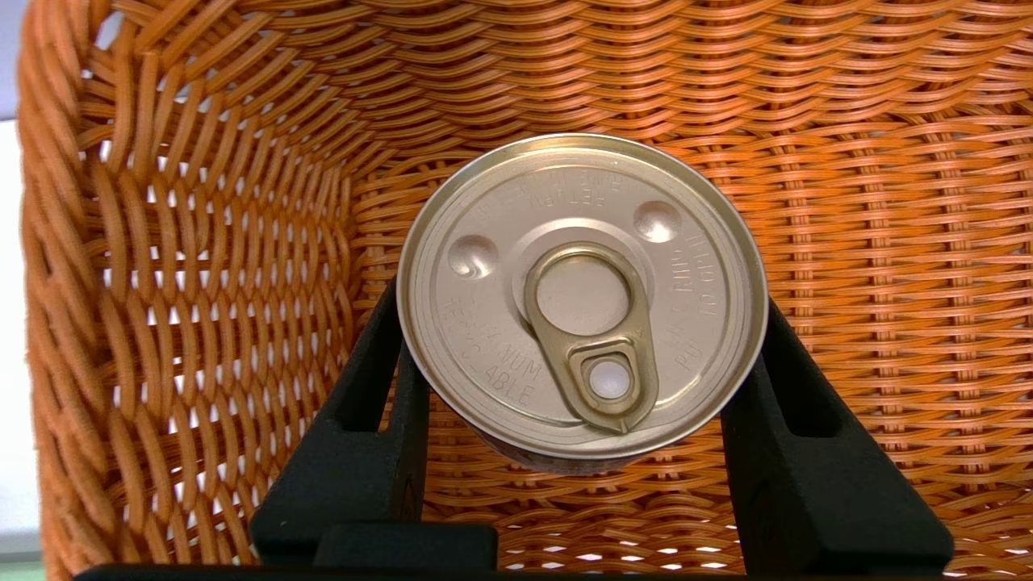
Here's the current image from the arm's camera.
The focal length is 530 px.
Is the horizontal gap from the orange-tan basket @ (x=245, y=135) to the right edge bigger than half the image width?
yes
Would the centre of the photo get closer to the orange-tan basket @ (x=245, y=135) if the orange-tan basket @ (x=245, y=135) were nudged slightly rightward?
yes
